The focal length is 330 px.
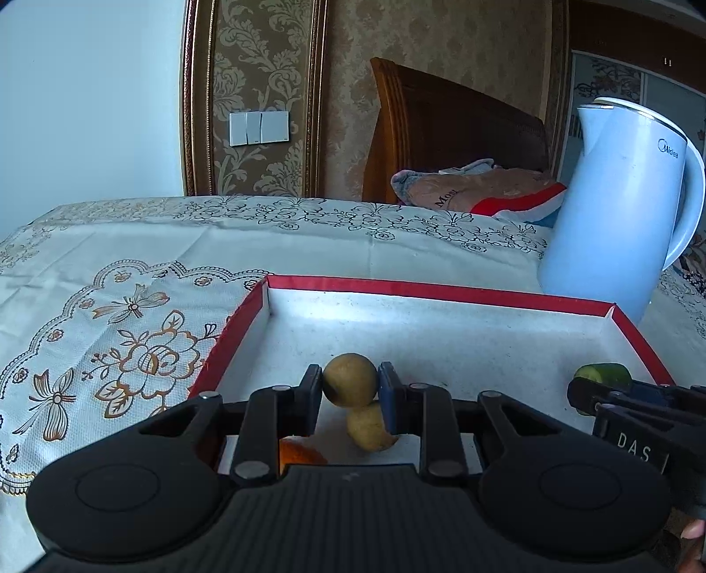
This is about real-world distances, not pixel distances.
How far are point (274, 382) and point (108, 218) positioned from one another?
1.485 ft

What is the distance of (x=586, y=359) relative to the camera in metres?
0.218

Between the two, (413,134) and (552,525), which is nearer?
(552,525)

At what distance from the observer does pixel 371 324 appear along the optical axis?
24.4 cm

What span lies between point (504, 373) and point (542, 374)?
0.109 feet

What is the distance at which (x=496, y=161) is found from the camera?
1.468m

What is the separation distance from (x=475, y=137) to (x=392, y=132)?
0.558 meters

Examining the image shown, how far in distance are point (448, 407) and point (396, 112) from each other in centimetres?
109.0

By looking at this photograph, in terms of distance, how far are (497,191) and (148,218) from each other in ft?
3.563

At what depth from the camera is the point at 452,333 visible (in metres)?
0.240

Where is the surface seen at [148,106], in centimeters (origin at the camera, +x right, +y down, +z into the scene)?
(-48.5, -45.2, 59.2)

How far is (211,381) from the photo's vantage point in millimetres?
159

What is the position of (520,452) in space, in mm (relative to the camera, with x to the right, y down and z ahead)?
(38, 35, 60)

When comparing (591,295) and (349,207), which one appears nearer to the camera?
(591,295)

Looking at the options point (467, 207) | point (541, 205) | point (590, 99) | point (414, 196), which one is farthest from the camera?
point (590, 99)

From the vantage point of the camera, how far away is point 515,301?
9.42 inches

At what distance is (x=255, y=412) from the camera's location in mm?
84

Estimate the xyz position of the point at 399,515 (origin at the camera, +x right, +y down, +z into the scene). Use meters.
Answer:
(0.009, 0.038, 0.047)

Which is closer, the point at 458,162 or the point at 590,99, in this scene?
the point at 458,162

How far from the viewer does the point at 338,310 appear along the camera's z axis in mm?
242

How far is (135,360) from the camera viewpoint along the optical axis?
0.194 metres

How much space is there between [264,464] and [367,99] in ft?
3.865

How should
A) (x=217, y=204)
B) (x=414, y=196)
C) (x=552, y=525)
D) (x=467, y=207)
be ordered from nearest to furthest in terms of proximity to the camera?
1. (x=552, y=525)
2. (x=217, y=204)
3. (x=467, y=207)
4. (x=414, y=196)
